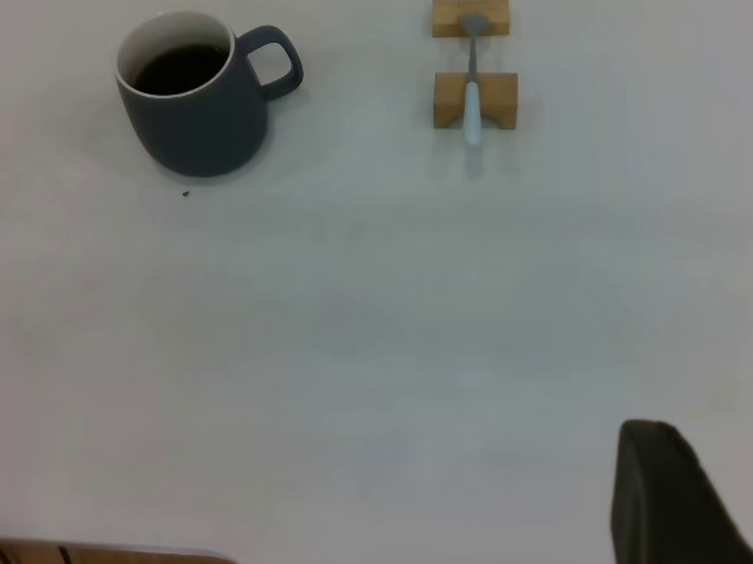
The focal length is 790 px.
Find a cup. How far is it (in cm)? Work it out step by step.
Location: (196, 110)
Edge pixels: (191, 175), (218, 20)
Size in pixels = √((218 - 191)² + (175 - 20)²) = 157 px
Real size ≈ 11.1 cm
Depth = focal length × real size / size in pixels = 790 × 11.1 / 157 = 55.9 cm
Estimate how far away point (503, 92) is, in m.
0.58
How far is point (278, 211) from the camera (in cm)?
56.9
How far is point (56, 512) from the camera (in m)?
0.47
